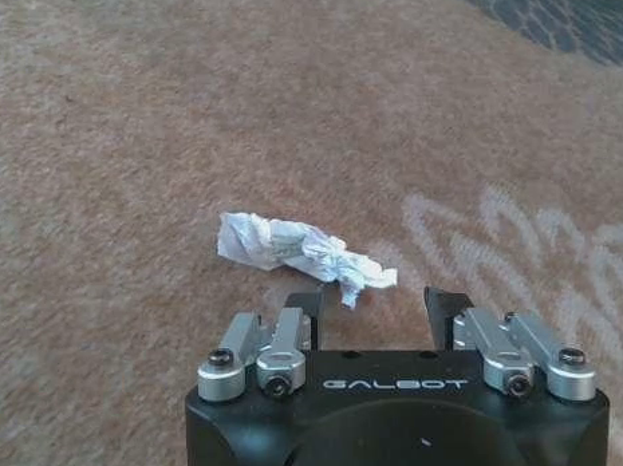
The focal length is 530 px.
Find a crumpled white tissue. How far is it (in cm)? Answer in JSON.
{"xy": [300, 248], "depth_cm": 22.9}
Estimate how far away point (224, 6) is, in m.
0.351
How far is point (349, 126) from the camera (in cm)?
31.7
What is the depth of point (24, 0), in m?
0.283
